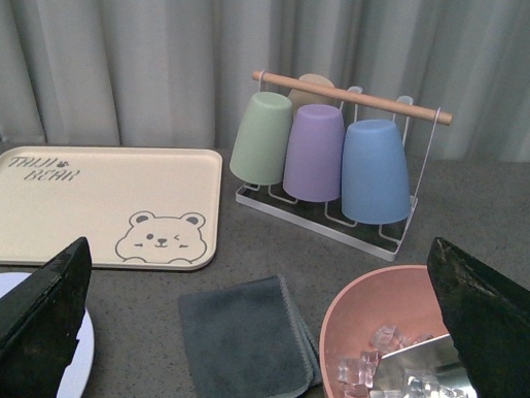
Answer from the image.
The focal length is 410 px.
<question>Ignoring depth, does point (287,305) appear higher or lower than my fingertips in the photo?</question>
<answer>lower</answer>
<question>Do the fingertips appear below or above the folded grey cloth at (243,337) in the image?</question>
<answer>above</answer>
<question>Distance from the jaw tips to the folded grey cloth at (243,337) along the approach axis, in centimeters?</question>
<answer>18.4</answer>
